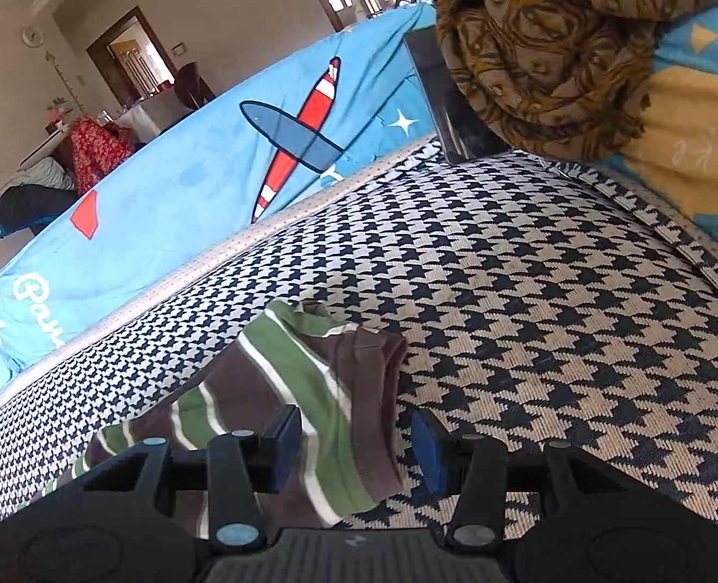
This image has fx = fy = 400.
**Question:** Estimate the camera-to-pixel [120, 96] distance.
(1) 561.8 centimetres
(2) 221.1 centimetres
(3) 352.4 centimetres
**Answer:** (3)

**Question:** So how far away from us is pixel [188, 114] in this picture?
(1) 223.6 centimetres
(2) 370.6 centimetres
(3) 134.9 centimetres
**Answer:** (1)

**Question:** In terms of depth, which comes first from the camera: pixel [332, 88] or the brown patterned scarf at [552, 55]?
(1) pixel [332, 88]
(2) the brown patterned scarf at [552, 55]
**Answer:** (2)

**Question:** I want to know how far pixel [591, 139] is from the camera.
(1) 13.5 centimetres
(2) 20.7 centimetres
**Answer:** (2)

